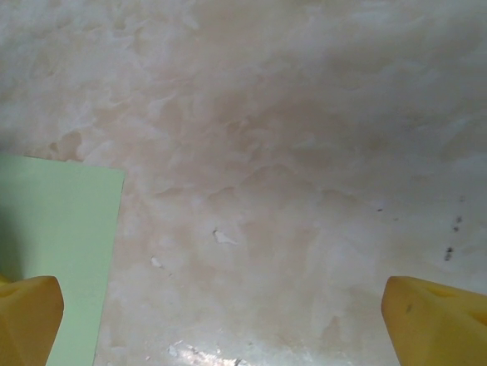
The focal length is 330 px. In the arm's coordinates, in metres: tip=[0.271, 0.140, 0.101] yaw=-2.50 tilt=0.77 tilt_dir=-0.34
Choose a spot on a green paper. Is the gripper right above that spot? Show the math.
Green paper: at (44, 220)
Spot straight below the gripper: (303, 261)
Error right in the picture ~ -0.216 m
Error up in the picture ~ 0.024 m
Picture right, in the arm's axes = (cos(yaw), sin(yaw)) = (cos(-2.50), sin(-2.50)) = (-0.801, -0.598)
Picture up, in the arm's axes = (-sin(yaw), cos(yaw)) = (0.598, -0.801)
Move = error right * picture right + error up * picture up = -0.216 * (-0.801, -0.598) + 0.024 * (0.598, -0.801) = (0.187, 0.110) m
Target = tip + move = (0.271, 0.140) + (0.187, 0.110) = (0.458, 0.250) m
Length of the move = sqrt(0.187**2 + 0.110**2) = 0.217 m
Lined up (within 0.02 m)? 0.217 >= 0.02, so no
